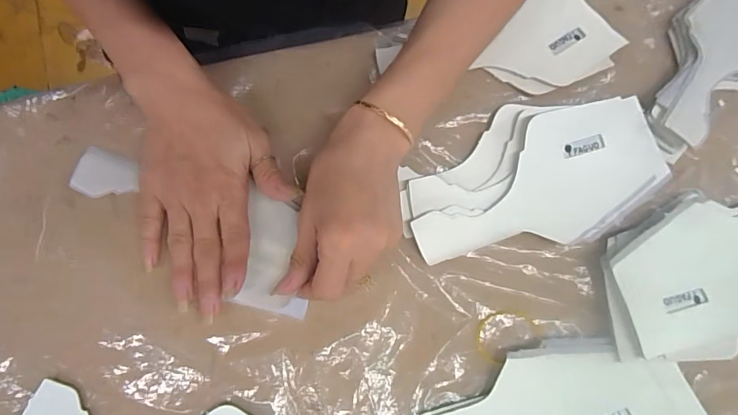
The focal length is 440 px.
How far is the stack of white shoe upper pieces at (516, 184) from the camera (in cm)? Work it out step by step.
Edges: (402, 200), (667, 163)
Actual span ≈ 20.3 cm
Apparent span = sqrt((667 - 402)^2 + (200 - 163)^2) = 268 px
Depth = focal length * actual span / apparent span = 440 * 20.3 / 268 = 33.3 cm
